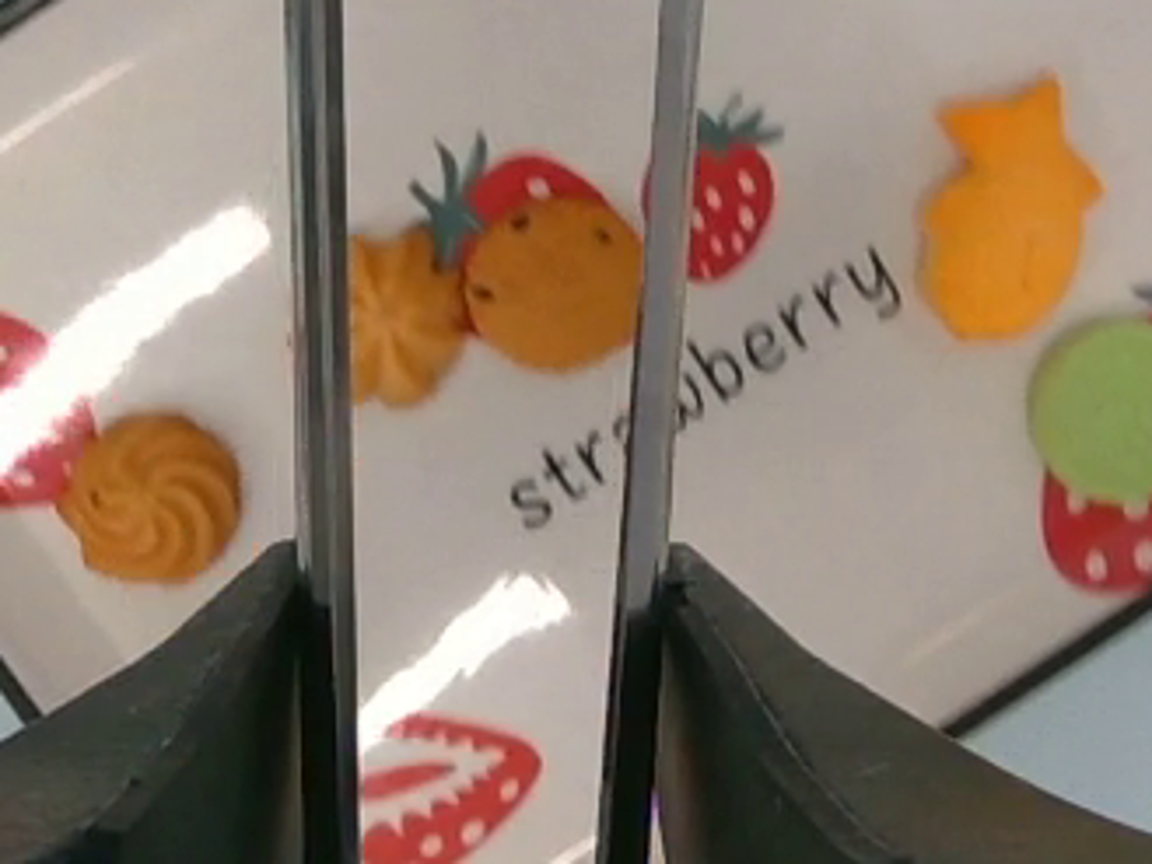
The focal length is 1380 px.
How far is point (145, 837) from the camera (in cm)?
7.4
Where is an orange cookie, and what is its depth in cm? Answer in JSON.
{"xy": [152, 498], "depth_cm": 32.6}
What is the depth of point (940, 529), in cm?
33.8
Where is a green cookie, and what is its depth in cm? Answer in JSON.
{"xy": [1118, 393], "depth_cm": 33.1}
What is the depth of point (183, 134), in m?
0.322
